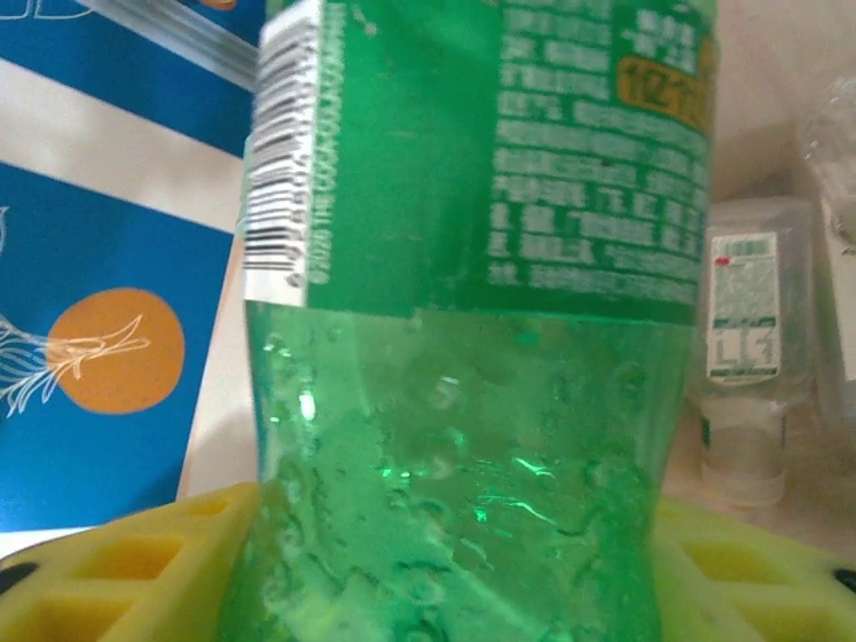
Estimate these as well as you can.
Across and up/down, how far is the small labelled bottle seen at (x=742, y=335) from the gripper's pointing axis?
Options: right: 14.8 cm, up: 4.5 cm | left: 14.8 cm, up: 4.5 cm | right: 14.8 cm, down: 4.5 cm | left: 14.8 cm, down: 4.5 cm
right: 14.8 cm, down: 4.5 cm
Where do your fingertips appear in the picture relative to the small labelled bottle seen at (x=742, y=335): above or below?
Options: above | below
below
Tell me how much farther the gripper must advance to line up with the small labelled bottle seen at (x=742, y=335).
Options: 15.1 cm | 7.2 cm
15.1 cm
